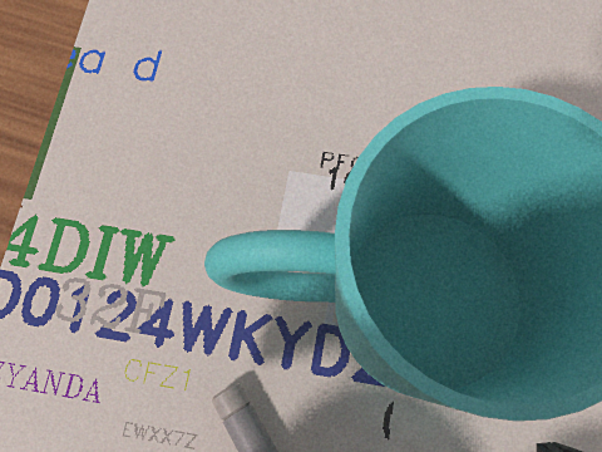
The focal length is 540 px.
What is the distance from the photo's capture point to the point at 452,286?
199 millimetres

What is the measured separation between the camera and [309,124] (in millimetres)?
225

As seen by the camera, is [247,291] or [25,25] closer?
[247,291]

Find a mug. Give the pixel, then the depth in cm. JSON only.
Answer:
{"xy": [485, 256], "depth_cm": 20.1}

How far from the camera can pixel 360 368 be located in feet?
0.646

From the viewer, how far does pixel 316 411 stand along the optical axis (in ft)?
0.637

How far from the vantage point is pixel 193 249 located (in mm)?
213

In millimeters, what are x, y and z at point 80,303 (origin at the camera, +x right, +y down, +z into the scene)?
(-84, 30, 210)

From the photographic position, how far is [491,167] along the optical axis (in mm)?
155

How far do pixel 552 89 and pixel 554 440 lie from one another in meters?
0.139

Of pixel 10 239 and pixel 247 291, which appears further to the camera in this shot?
pixel 10 239

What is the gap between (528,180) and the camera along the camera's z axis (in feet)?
0.494

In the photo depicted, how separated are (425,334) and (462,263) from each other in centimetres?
3.1

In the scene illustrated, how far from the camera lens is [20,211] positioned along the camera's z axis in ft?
0.728

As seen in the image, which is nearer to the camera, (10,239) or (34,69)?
(10,239)

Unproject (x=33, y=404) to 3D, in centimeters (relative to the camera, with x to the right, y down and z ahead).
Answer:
(-9.8, 6.5, 20.1)

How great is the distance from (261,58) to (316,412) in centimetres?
14.7

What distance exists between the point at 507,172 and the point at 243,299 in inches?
4.20
